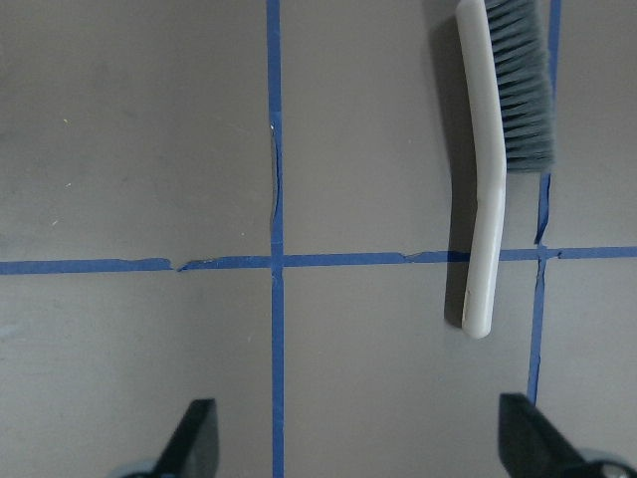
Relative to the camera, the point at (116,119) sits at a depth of 35.9 cm.
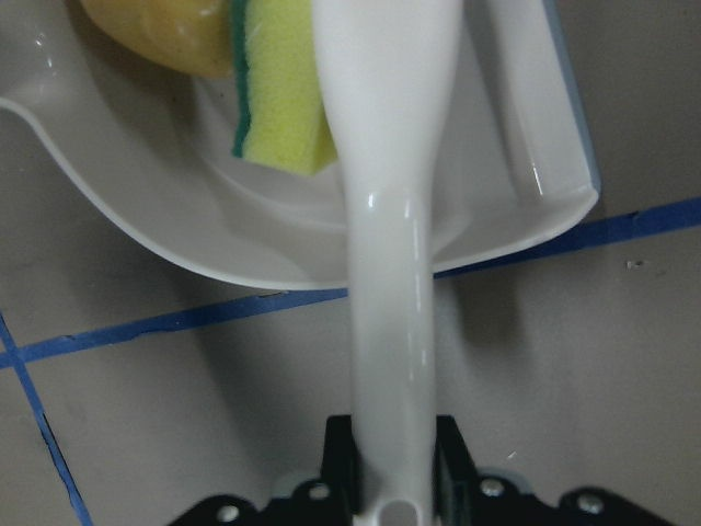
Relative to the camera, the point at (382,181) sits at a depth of 13.3 cm.
